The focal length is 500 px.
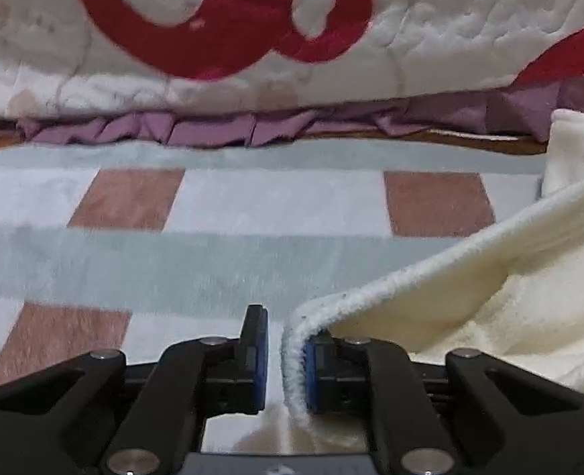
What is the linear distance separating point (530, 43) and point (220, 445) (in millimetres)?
326

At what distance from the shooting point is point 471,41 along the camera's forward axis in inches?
12.62

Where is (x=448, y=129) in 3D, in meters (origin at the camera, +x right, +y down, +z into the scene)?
(0.122, -0.083, 0.373)

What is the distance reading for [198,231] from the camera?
299 mm

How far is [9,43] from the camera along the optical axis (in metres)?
0.358

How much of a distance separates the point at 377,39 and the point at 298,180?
0.369 feet

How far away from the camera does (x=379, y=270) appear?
0.270 meters

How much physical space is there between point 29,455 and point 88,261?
23.8cm

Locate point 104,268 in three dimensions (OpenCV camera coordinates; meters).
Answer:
(-0.108, 0.019, 0.278)

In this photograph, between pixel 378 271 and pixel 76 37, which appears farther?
pixel 76 37

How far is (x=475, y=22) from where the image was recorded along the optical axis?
0.311 meters

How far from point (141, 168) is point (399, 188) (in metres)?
0.182

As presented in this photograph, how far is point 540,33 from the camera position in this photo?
0.310 meters

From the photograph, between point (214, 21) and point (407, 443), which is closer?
point (407, 443)

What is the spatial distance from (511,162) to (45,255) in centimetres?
32.5

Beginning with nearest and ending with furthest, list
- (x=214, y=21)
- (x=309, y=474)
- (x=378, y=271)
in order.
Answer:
1. (x=309, y=474)
2. (x=378, y=271)
3. (x=214, y=21)

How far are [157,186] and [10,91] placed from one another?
18.6 centimetres

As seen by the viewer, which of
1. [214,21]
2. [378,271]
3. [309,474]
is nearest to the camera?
[309,474]

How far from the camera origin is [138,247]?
289 mm

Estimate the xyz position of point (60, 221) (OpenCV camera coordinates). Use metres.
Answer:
(-0.153, -0.009, 0.308)

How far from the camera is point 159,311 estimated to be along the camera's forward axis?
0.253 metres

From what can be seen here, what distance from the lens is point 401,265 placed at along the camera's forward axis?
0.896 ft

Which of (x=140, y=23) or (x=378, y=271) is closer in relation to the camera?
(x=378, y=271)
